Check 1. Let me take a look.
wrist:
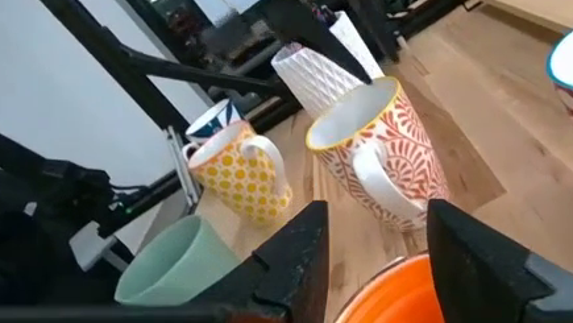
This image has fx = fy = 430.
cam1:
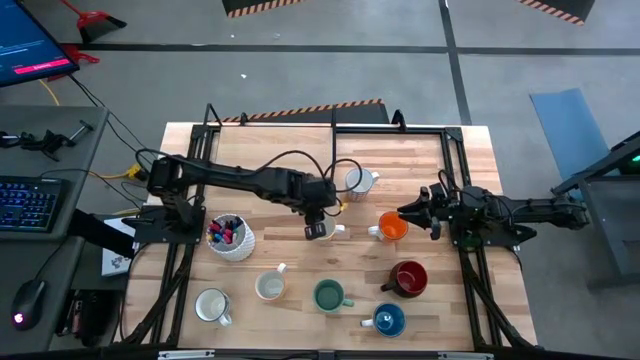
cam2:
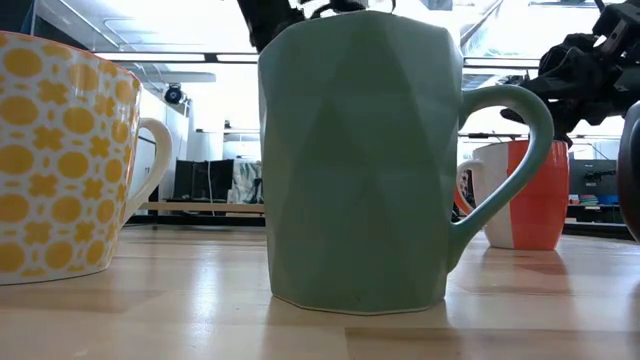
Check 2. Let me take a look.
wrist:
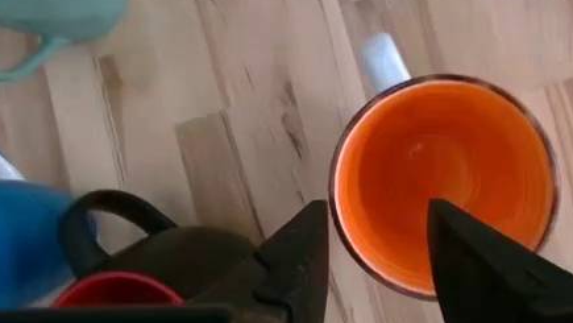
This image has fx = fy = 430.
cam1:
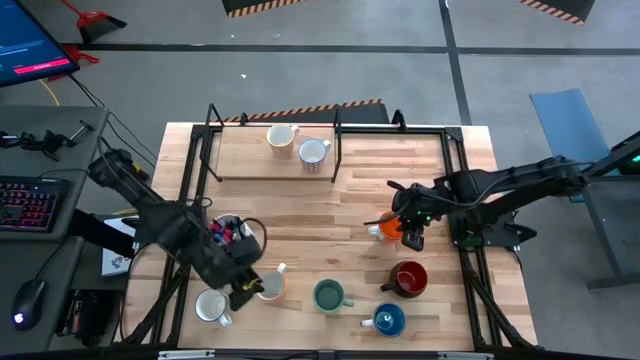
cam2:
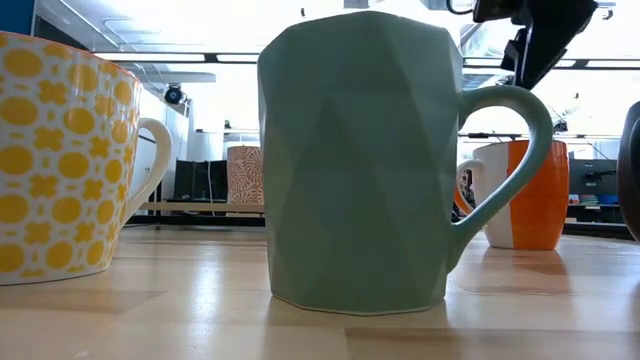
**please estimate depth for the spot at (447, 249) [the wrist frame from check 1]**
8.6 cm

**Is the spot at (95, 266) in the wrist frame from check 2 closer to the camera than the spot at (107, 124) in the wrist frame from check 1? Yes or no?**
yes

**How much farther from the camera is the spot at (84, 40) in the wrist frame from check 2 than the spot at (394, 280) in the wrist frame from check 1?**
14.6 cm

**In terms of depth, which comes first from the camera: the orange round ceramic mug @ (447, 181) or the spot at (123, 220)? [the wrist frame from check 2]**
the orange round ceramic mug @ (447, 181)

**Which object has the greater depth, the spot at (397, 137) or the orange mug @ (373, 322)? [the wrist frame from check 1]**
the spot at (397, 137)

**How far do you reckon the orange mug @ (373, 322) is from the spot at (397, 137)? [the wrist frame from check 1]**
14.9 cm

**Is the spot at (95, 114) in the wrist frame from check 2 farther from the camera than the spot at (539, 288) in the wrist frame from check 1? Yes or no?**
yes

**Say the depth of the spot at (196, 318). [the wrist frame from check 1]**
3.7 cm

